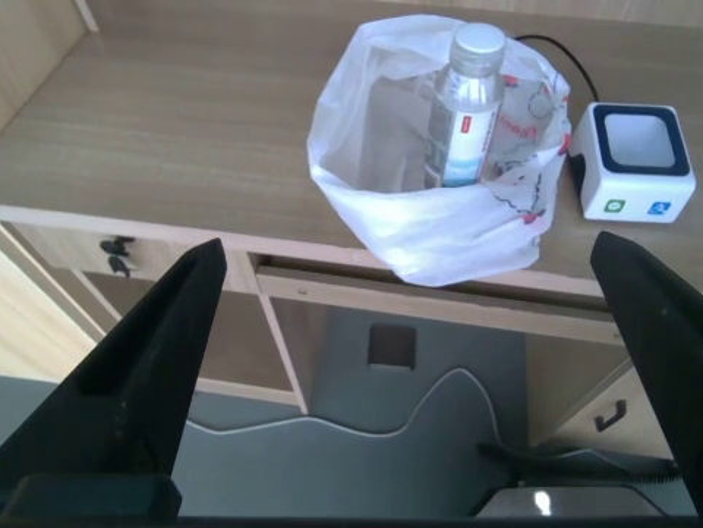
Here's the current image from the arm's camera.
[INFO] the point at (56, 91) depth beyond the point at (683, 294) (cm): 52
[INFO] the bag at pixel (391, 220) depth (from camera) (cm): 39
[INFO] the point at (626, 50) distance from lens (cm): 67
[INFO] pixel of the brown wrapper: not in frame
